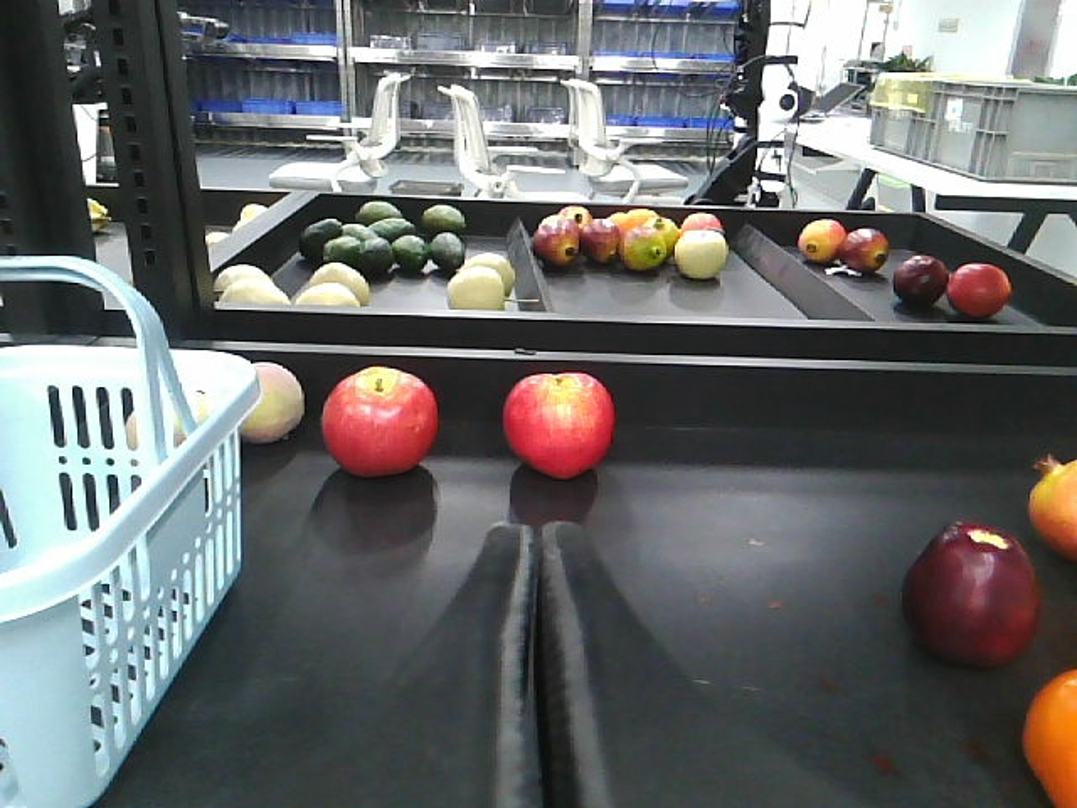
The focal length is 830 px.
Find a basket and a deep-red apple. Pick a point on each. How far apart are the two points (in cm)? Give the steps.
Basket: at (118, 531), depth ≈ 36.4 cm
Deep-red apple: at (559, 416), depth ≈ 69.7 cm
Gap in the image plane ≈ 20.3 cm
Depth gap = 69.7 - 36.4 = 33.3 cm
Distance = sqrt(gap in the image plane^2 + depth gap^2) = sqrt(20.3^2 + 33.3^2) = 39.0 cm
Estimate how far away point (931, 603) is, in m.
0.51
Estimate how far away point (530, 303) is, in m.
1.10
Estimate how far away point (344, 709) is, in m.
0.47
